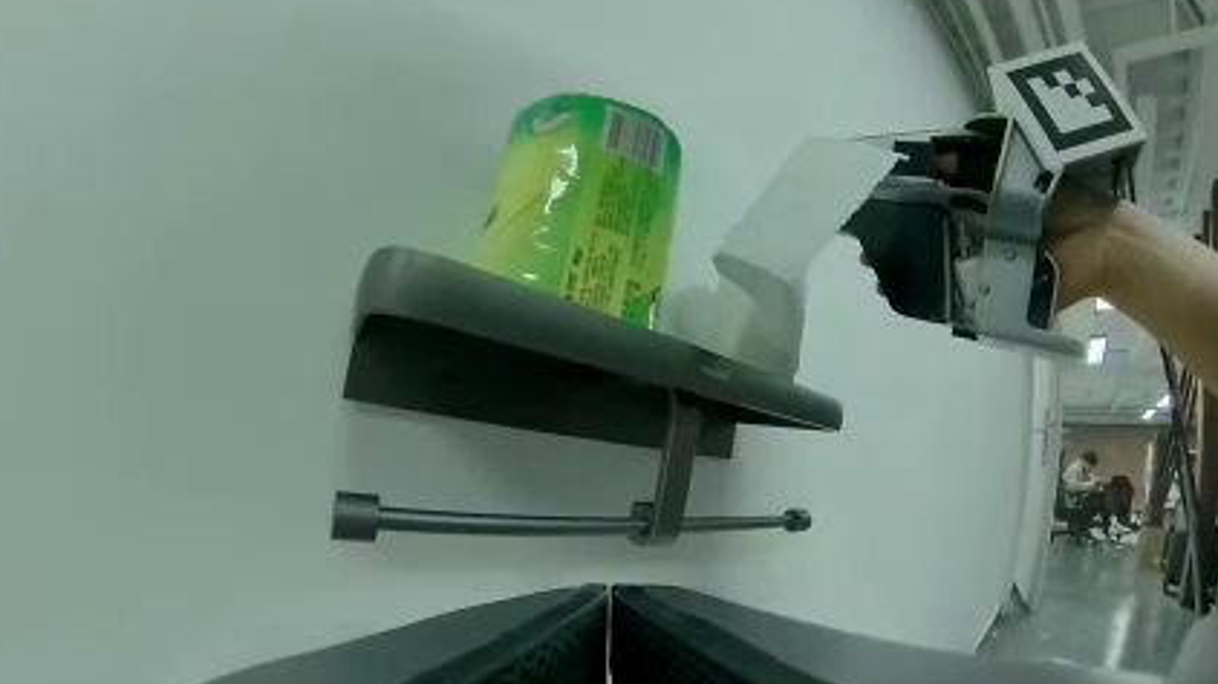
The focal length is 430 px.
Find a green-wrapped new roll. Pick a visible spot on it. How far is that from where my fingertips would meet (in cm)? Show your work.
Where the fingertips would meet: pixel (635, 572), depth ≈ 11.0 cm
Green-wrapped new roll: pixel (590, 206), depth ≈ 16.7 cm
Forward = object depth − fingertip depth = 16.7 − 11.0 = 5.7 cm
Right of the fingertips ≈ -1.4 cm
Down from the fingertips ≈ -12.0 cm
Distance = √(forward² + right² + down²) = √(5.7² + (-1.4)² + (-12.0)²) = 13.4 cm
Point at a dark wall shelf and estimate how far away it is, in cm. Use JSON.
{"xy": [549, 373], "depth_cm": 25.1}
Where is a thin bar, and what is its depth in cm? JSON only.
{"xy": [578, 526], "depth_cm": 17.6}
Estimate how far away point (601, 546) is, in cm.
27.3
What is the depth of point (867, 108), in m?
0.524
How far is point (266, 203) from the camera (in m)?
0.167
